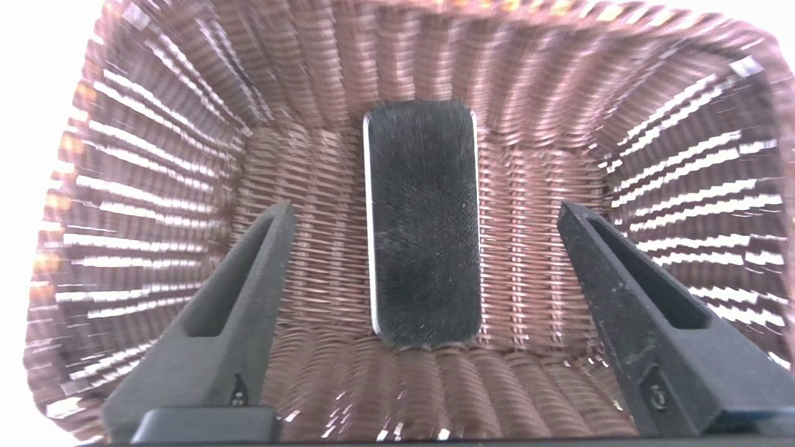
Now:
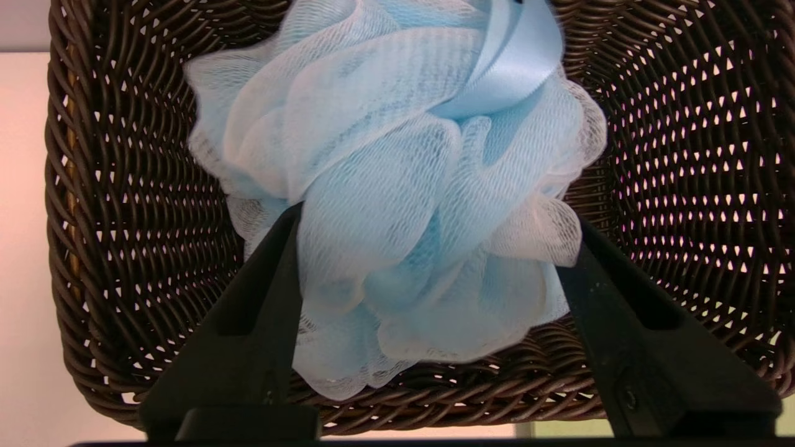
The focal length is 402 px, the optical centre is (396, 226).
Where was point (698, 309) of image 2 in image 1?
hidden
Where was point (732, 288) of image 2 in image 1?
hidden
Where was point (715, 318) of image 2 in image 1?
hidden
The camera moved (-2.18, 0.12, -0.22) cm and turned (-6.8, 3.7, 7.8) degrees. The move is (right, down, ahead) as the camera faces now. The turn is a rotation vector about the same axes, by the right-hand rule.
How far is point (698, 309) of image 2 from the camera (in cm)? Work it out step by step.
Match in image 1: hidden, so can't triangulate
Depth by eye ≈ 19.3 cm
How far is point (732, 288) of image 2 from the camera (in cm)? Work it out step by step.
Match in image 1: hidden, so can't triangulate
Depth by eye ≈ 18.1 cm
